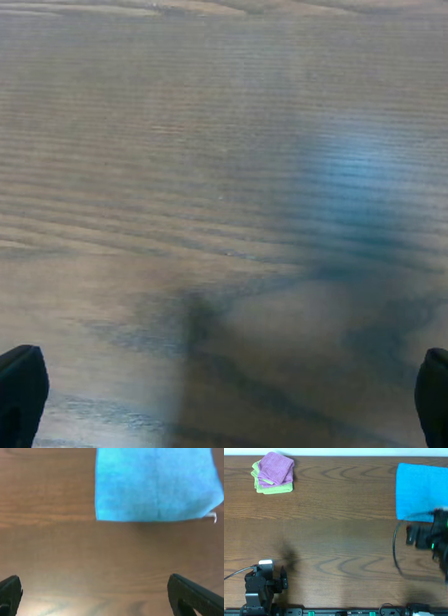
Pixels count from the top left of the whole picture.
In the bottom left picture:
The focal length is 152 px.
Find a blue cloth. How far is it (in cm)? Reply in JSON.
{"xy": [156, 482], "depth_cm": 37.2}
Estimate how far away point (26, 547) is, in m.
0.35
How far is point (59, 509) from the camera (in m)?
0.37
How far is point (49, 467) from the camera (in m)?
0.41
